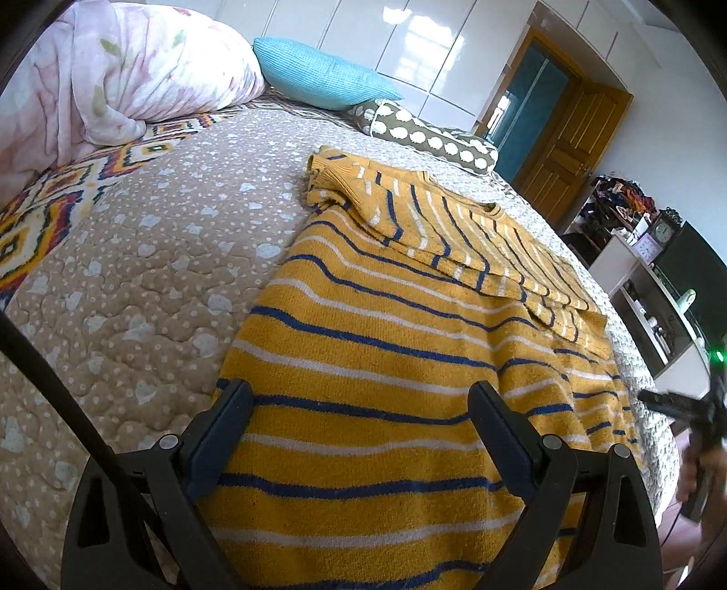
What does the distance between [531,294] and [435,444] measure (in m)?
0.20

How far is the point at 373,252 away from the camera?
0.21 meters

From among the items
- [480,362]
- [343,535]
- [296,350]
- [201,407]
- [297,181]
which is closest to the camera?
[343,535]

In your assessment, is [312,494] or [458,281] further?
[458,281]

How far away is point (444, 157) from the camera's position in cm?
66.7

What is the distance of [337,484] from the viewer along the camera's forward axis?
0.09 m

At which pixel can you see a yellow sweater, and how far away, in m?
(363,344), 0.148 m

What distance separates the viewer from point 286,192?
9.86 inches

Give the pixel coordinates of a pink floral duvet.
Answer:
(114, 72)

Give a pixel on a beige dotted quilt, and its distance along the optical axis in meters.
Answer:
(150, 272), 0.132 meters

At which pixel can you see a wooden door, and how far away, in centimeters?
[568,149], 193.9 centimeters

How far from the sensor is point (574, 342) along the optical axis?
0.23m

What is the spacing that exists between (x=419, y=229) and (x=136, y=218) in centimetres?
22.9

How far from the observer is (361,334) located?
15.2 centimetres

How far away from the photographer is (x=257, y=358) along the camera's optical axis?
0.12 metres

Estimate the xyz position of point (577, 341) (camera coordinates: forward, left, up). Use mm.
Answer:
(226, -224, -38)

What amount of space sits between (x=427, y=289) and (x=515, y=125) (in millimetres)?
3409

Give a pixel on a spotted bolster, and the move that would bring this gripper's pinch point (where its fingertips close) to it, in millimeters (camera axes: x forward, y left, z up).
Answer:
(423,133), offset (481, -158, 477)

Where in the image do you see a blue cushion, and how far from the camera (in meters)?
(317,74), 0.505 meters

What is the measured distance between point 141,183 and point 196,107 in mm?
352

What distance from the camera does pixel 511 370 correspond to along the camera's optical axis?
0.16m

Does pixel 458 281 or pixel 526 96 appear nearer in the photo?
pixel 458 281

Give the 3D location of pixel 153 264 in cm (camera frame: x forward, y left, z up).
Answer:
(13.7, 12.8, 2.5)
